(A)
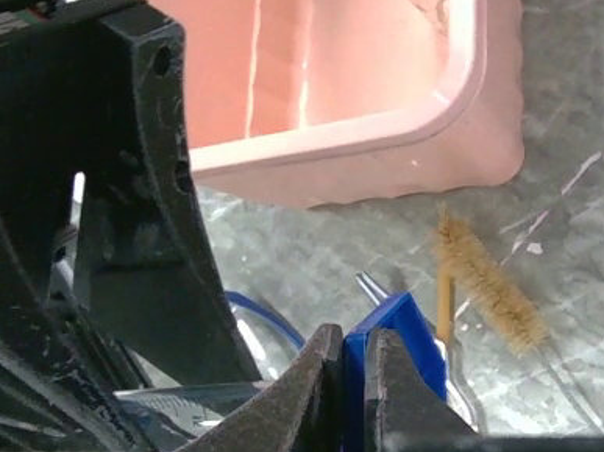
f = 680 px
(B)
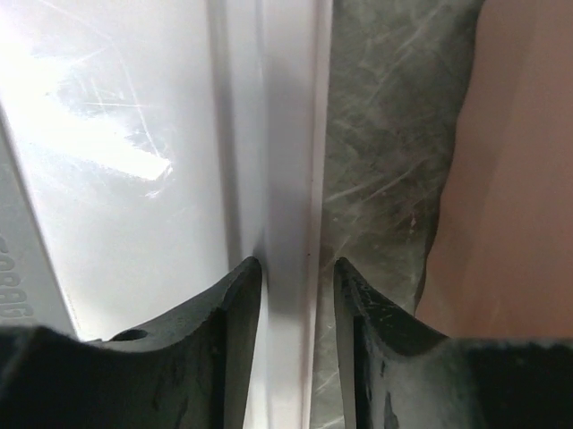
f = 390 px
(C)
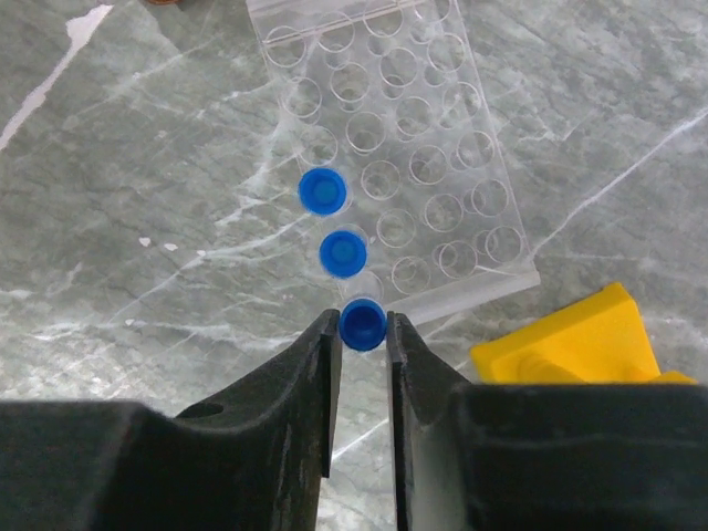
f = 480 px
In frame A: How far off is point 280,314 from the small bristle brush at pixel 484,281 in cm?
That's roughly 15.1 centimetres.

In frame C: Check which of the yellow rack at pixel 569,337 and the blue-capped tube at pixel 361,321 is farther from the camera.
The yellow rack sits farther back.

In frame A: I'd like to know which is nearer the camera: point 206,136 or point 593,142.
Going with point 593,142.

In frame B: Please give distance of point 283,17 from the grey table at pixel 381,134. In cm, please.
About 5.2 centimetres, straight-line.

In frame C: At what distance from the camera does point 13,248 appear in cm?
Maybe 20.9 centimetres.

